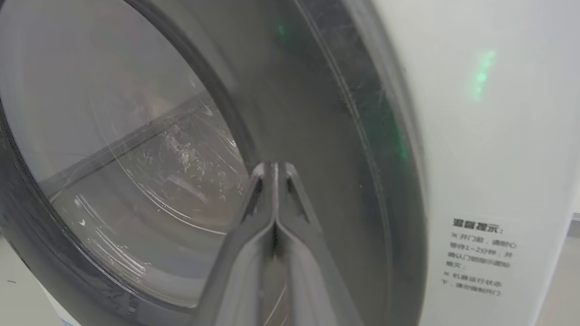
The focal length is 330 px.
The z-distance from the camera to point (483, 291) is 161 millimeters.
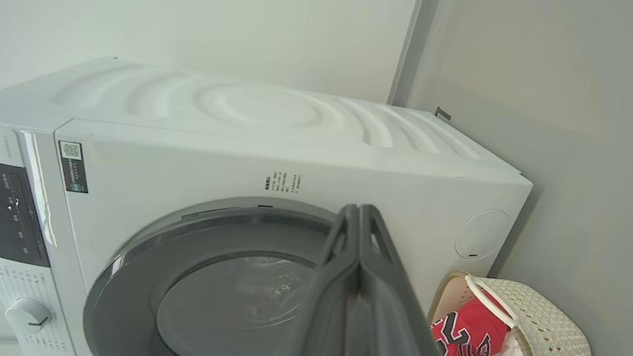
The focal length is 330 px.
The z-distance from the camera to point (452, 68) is 617 millimeters.
